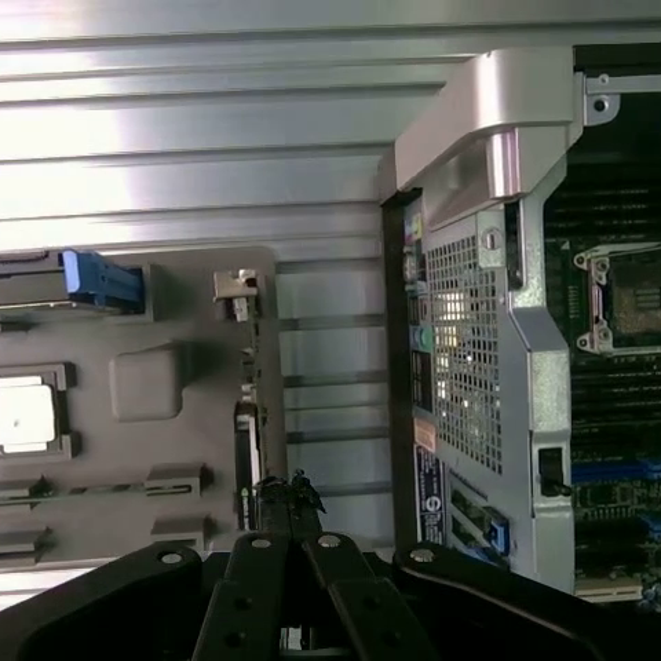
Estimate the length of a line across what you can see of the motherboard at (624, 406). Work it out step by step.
True size ≈ 29.3 cm
Endpoints: (624, 165), (624, 601)
Size in pixels = 601 - 165 = 436 px
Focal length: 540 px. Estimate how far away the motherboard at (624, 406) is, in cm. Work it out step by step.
Distance from the camera = focal length · true size / size in pixels = 540 · 29.3 / 436 = 36.3 cm
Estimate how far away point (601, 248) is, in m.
0.363
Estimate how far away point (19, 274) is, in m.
0.219
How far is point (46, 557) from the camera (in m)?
0.370
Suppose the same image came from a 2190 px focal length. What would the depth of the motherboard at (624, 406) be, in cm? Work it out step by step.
Distance from the camera = focal length · true size / size in pixels = 2190 · 29.3 / 436 = 147.2 cm
